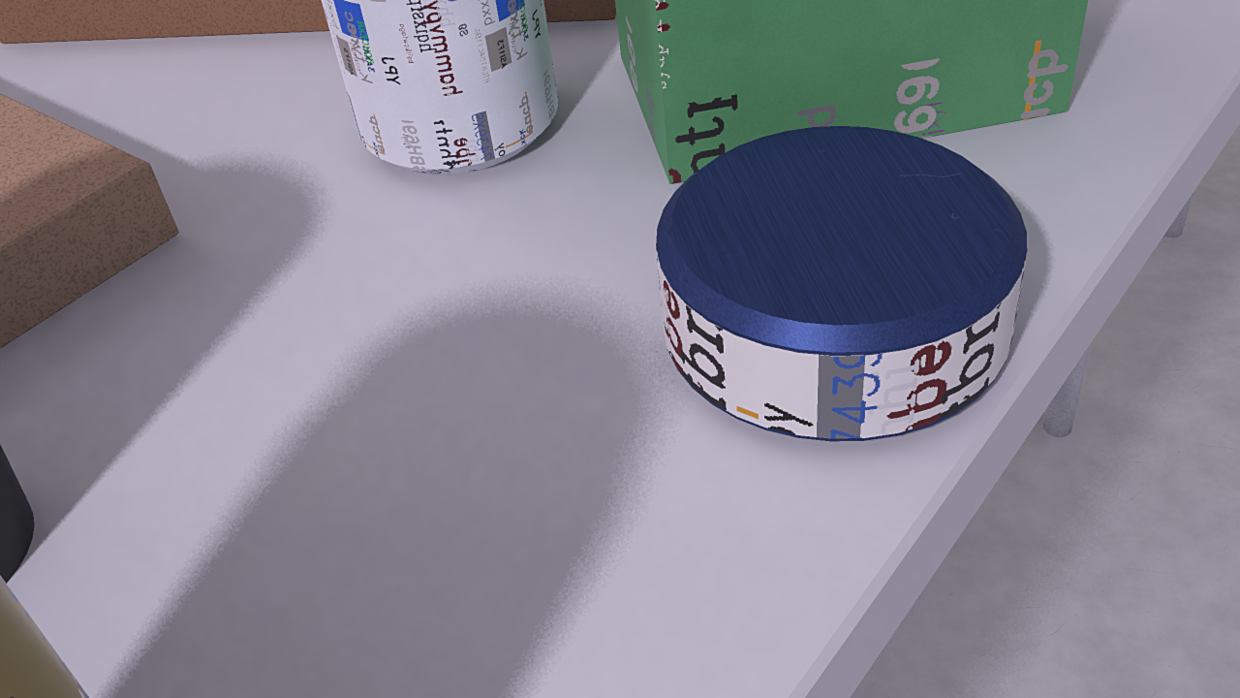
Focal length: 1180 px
Euclidean pixel <1006, 51>–the can at <840, 282> ... 12.8 cm
farther-by pixel <847, 106> vs pixel <775, 235> ... 7.2 cm
the can at <840, 282> depth from viewpoint ... 25.5 cm
